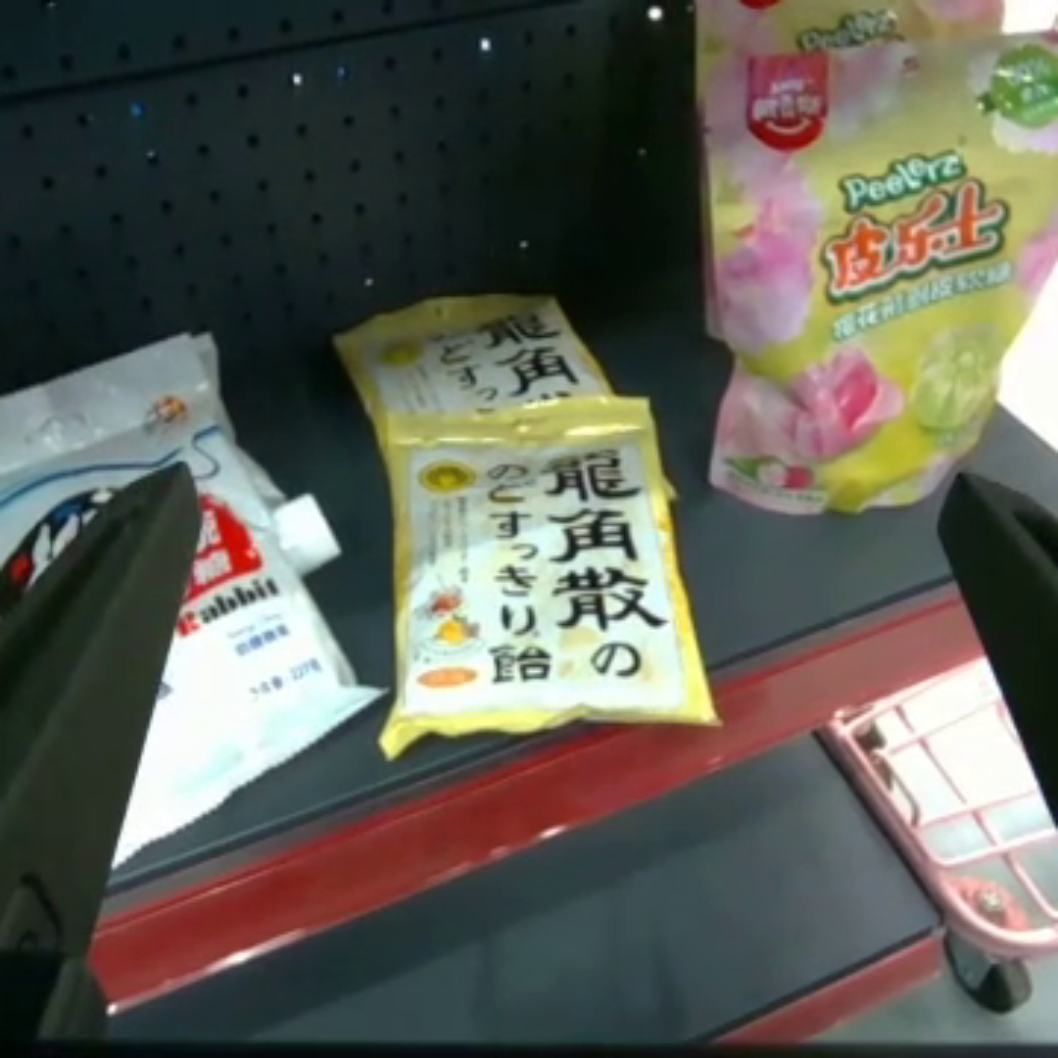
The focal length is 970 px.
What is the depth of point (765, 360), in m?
0.42
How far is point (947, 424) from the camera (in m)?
0.45
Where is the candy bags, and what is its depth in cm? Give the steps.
Position in the image: (551, 559)
Opposite edges: (394, 585), (677, 556)
Size in the image = sqrt((677 - 394)^2 + (585 - 556)^2) = 284 px
Actual size: about 12.3 cm
Depth = focal length * actual size / size in the image = 970 * 12.3 / 284 = 42.0 cm
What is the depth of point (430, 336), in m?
0.54
